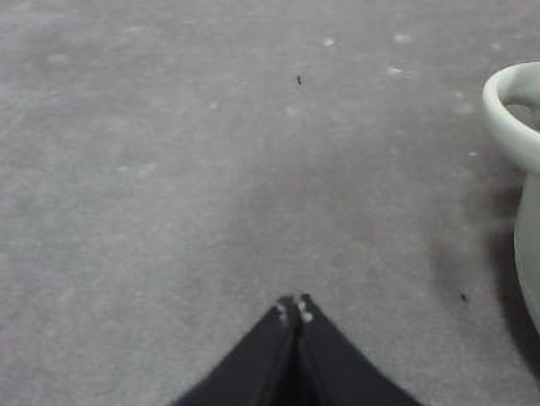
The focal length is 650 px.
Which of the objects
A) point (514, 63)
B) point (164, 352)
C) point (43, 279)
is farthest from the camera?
point (514, 63)

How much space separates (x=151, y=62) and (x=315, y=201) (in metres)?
0.250

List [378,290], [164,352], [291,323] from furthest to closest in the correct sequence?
[378,290], [164,352], [291,323]

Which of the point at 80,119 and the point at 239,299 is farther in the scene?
the point at 80,119

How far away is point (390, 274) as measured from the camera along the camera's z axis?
314 millimetres

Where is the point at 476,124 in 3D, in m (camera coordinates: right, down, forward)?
(0.139, -0.053, 0.432)

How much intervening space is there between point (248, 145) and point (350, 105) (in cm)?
8.8

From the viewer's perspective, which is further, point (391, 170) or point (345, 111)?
point (345, 111)

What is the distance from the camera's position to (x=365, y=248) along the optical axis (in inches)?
13.05

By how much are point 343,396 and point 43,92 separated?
1.542 ft

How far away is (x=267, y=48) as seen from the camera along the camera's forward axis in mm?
560

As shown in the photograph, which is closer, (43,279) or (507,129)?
(507,129)

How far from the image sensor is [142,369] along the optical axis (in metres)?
0.276

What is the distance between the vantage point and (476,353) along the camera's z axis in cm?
27.2

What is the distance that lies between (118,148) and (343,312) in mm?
207

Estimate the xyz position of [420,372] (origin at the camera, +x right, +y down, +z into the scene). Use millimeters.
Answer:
(61, 69, 266)

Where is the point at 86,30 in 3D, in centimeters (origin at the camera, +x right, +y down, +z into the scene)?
(-17.3, -16.2, 61.8)

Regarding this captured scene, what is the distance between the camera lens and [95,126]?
45.7 centimetres

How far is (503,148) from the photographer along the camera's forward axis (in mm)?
187

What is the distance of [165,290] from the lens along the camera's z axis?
315 mm

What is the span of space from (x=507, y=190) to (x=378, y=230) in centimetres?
8.4

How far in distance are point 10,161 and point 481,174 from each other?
29.4 centimetres

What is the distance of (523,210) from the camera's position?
0.270 meters
